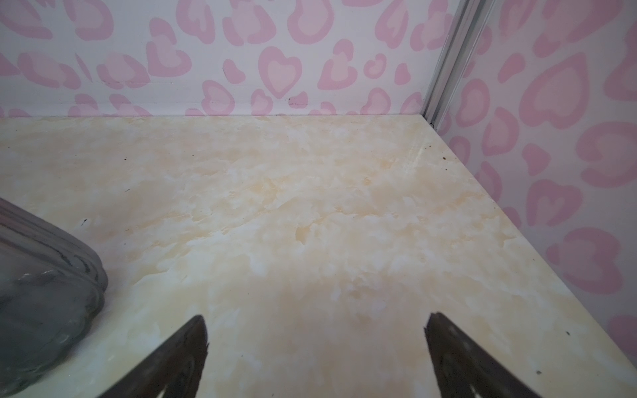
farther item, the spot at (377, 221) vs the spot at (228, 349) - the spot at (377, 221)
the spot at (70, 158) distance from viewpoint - 293 millimetres
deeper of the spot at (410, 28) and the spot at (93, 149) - the spot at (410, 28)
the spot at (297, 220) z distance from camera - 241 millimetres
